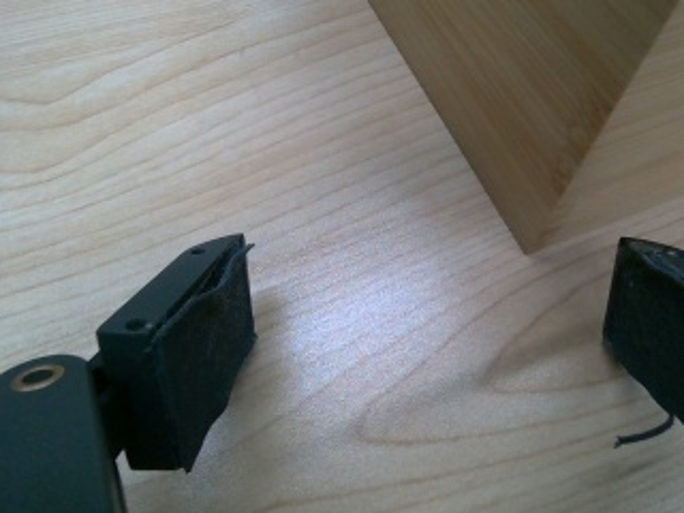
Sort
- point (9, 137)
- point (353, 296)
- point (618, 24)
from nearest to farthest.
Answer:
1. point (618, 24)
2. point (353, 296)
3. point (9, 137)

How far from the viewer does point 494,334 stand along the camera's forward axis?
0.100 metres

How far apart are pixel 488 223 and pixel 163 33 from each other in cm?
11.9

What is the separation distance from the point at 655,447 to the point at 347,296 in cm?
7.0

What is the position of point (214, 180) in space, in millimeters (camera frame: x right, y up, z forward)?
(-33, 20, 125)

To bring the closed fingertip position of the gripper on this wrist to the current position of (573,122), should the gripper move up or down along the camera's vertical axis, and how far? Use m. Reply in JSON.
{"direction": "up", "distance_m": 0.023}

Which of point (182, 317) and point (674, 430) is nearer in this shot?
point (182, 317)

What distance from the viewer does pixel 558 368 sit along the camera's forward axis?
9.5cm

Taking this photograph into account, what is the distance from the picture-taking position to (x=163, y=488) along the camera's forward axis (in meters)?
0.092

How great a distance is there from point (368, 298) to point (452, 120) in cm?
5.4

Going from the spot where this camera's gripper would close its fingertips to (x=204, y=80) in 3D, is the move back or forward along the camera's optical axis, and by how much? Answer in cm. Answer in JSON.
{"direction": "forward", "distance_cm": 3.1}

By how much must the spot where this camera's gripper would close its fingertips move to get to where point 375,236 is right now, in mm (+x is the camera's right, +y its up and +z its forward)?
(-12, 7, 3)

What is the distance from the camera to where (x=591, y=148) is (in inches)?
2.90

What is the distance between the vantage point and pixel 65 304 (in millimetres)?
112

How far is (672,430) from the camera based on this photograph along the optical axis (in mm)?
88

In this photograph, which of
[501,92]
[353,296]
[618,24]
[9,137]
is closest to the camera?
[618,24]

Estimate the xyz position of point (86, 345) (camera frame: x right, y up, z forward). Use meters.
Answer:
(-0.056, -0.020, 0.107)

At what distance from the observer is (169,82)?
0.466ft

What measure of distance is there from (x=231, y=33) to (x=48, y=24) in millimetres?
60

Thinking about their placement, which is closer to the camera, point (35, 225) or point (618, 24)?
point (618, 24)

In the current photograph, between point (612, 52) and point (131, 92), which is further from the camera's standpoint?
point (131, 92)

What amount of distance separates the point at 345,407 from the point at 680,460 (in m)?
0.067

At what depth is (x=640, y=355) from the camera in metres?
0.076

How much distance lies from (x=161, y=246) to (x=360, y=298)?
50 mm

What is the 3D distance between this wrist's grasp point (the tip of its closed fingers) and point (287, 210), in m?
0.037

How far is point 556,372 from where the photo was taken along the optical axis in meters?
0.095

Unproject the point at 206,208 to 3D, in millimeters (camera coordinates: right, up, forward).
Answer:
(-34, 12, 121)
